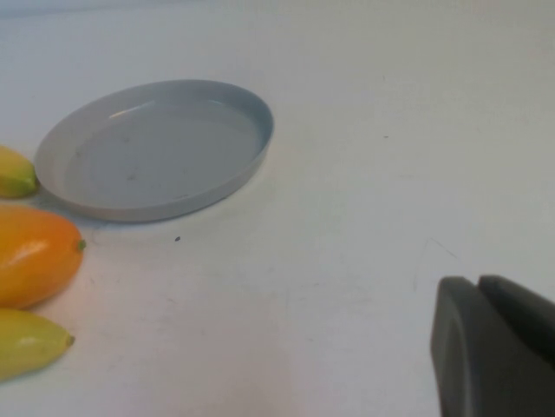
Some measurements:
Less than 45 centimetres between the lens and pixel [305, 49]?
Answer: no
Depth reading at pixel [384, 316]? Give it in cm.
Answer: 28.9 centimetres
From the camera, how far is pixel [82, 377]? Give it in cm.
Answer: 27.7 centimetres
